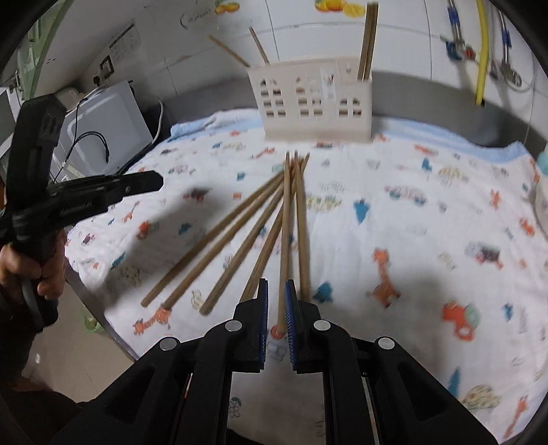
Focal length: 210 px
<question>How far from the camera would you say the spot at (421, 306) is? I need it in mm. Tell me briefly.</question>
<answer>The depth of the spot at (421, 306) is 128mm.</answer>
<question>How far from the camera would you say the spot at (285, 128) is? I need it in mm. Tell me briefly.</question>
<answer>The depth of the spot at (285, 128) is 327mm.</answer>
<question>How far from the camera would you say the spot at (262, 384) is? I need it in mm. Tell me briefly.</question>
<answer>The depth of the spot at (262, 384) is 118mm.</answer>
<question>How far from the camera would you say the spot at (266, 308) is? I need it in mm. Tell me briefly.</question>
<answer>The depth of the spot at (266, 308) is 96mm.</answer>
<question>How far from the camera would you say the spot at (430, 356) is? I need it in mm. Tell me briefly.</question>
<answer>The depth of the spot at (430, 356) is 101mm.</answer>
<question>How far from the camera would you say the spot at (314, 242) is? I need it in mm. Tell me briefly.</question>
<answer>The depth of the spot at (314, 242) is 191mm.</answer>
